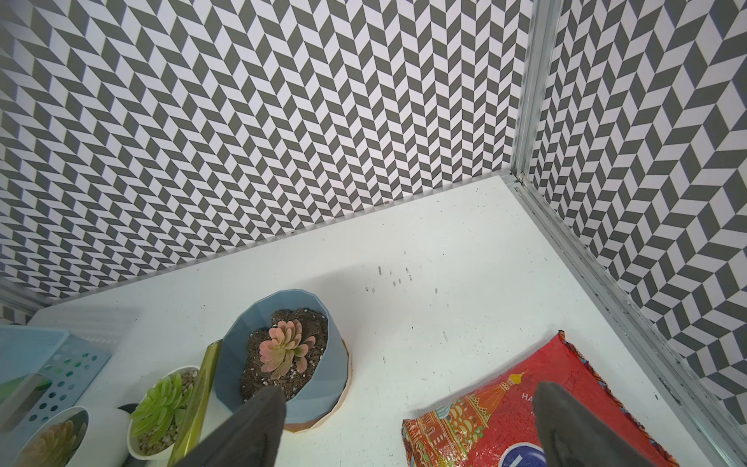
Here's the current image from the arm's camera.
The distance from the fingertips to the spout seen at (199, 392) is 278 millimetres.
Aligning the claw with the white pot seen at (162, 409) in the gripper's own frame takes 257 millimetres left and 196 millimetres down.
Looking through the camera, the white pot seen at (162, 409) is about 290 millimetres away.
